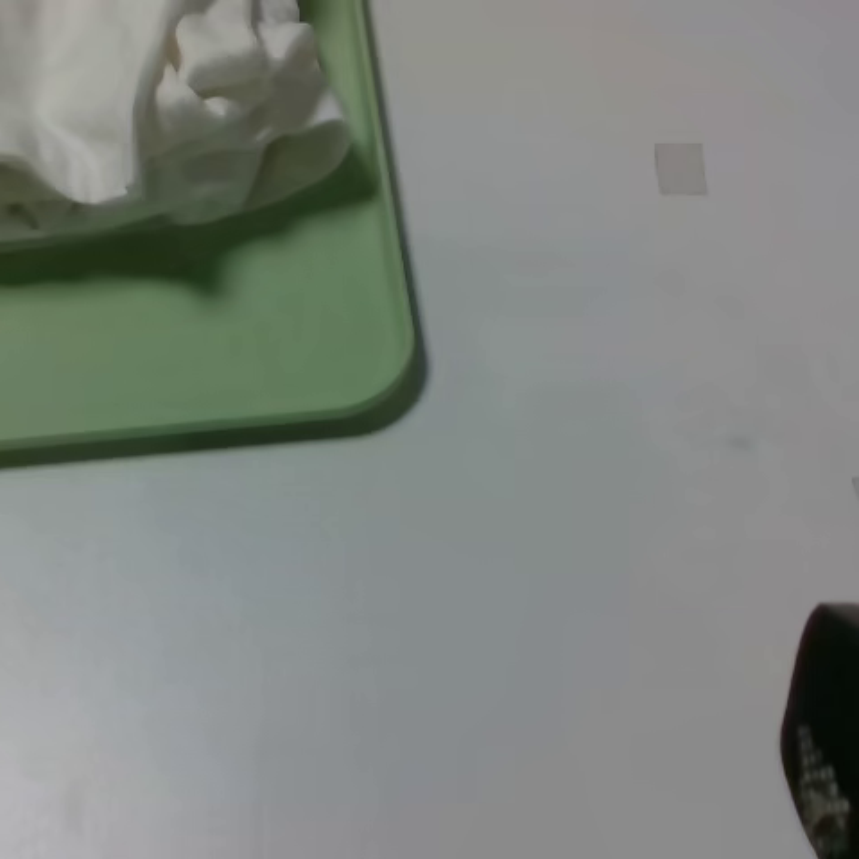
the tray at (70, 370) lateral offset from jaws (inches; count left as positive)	+3.5
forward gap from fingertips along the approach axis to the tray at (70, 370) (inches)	11.5
